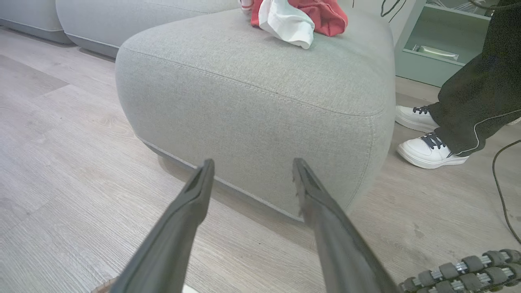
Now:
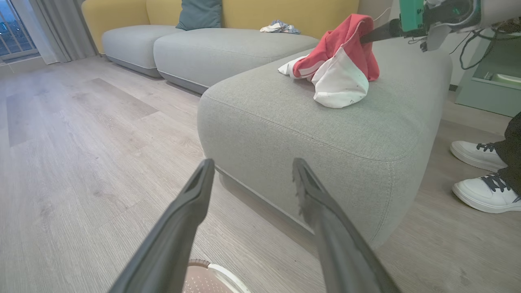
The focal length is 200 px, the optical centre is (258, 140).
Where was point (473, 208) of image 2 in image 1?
[415, 165]
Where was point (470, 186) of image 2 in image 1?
[413, 146]
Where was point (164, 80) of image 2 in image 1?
[77, 47]
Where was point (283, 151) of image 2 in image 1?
[239, 115]
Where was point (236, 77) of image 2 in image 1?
[167, 24]
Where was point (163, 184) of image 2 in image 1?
[79, 176]
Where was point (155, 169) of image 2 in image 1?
[67, 158]
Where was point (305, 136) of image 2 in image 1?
[267, 91]
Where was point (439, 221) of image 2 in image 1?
[390, 180]
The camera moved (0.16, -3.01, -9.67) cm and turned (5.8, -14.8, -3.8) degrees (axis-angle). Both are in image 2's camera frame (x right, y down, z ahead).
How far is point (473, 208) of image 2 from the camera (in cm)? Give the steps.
In image 1: (415, 165)
Lens distortion: too large to triangulate
Depth by eye ≈ 59.9 cm
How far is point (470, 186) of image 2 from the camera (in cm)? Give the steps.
In image 1: (413, 146)
Lens distortion: too large to triangulate
Depth by eye ≈ 59.7 cm
